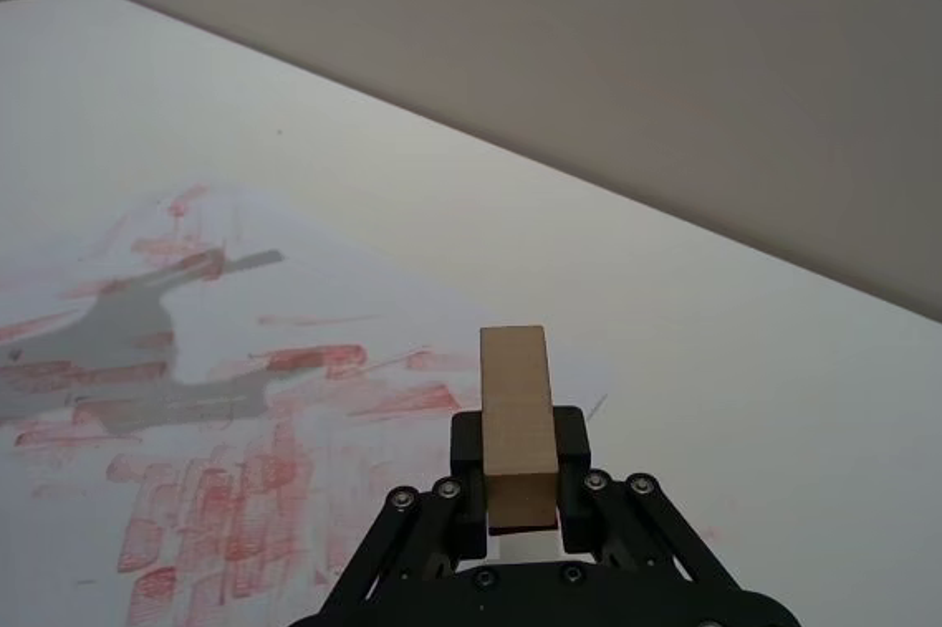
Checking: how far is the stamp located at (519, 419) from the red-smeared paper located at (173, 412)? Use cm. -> 16.7 cm.
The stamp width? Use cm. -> 1.8 cm.
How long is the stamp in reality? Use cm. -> 5.0 cm.
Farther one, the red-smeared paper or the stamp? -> The red-smeared paper.
